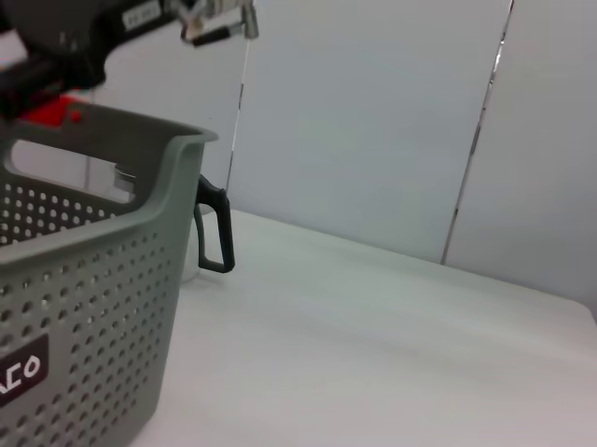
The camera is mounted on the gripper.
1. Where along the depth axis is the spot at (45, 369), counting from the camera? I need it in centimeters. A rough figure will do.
Approximately 24 cm.
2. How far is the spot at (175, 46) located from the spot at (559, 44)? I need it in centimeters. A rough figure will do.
Approximately 53 cm.
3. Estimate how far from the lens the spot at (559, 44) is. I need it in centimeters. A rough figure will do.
Approximately 80 cm.
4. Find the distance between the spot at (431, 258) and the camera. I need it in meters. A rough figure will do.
Approximately 0.91 m.
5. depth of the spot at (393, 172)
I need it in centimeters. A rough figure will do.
Approximately 90 cm.
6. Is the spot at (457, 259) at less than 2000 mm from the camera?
Yes.
